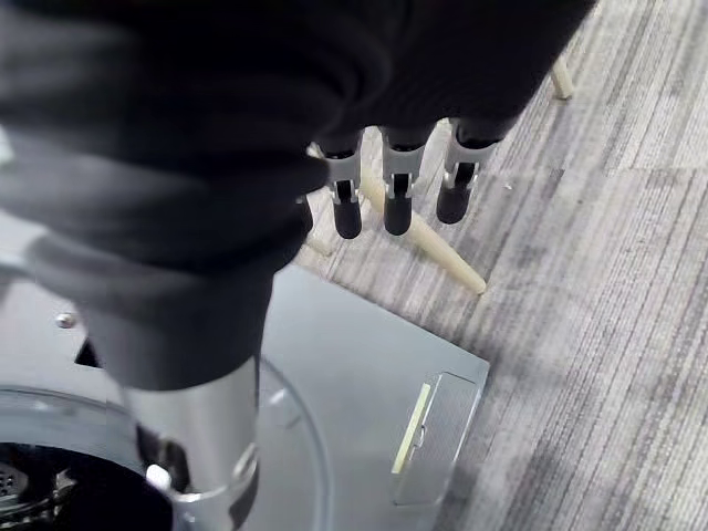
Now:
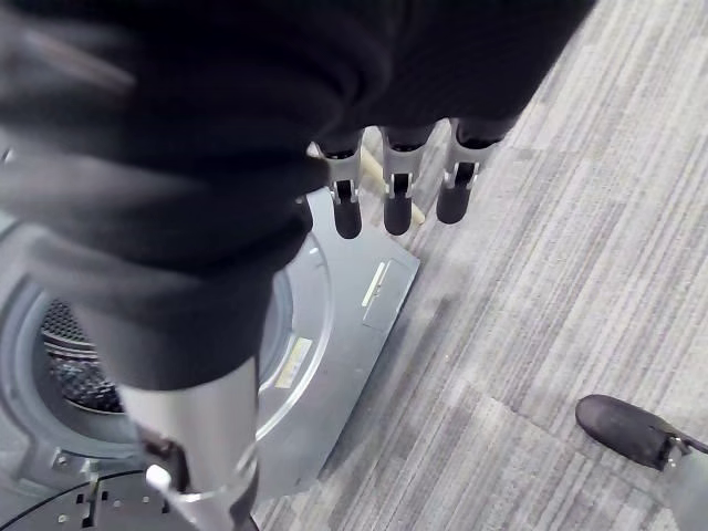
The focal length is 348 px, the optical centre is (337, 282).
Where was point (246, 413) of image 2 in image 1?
on the gripper
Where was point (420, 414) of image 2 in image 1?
out of view
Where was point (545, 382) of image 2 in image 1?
out of view
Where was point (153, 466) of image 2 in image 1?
on the gripper
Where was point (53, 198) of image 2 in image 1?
on the gripper
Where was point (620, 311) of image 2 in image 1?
out of view
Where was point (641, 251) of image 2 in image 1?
out of view
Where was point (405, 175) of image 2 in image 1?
on the gripper
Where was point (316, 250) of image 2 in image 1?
[284, 397]
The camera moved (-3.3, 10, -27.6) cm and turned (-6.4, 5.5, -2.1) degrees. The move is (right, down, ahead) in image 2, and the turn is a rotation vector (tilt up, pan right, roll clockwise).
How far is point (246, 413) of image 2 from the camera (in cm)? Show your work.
In image 1: it moves with the camera, so can't triangulate
Depth ≈ 7.7 cm
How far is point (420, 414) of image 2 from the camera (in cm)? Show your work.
In image 1: out of view, so can't triangulate
Depth ≈ 63.8 cm
